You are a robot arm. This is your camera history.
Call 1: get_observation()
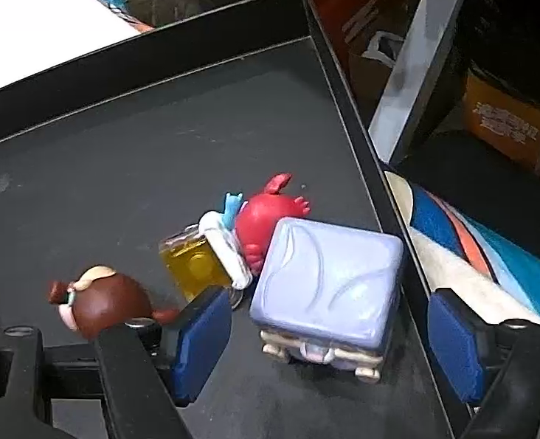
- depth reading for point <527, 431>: 6.0 cm
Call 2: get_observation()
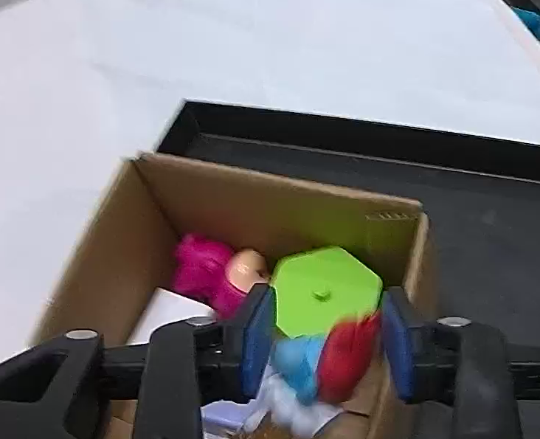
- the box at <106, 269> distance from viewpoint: 26.8 cm
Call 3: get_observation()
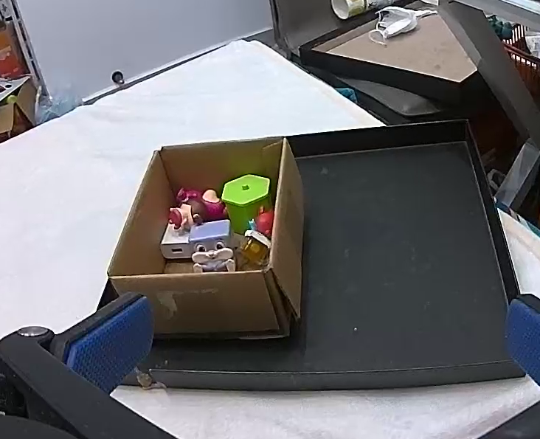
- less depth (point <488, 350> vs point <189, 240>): point <488, 350>
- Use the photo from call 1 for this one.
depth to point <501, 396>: 6.9 cm
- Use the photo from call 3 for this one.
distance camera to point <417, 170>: 66.1 cm
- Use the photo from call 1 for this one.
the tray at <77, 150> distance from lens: 28.0 cm
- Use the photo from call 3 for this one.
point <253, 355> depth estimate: 51.2 cm
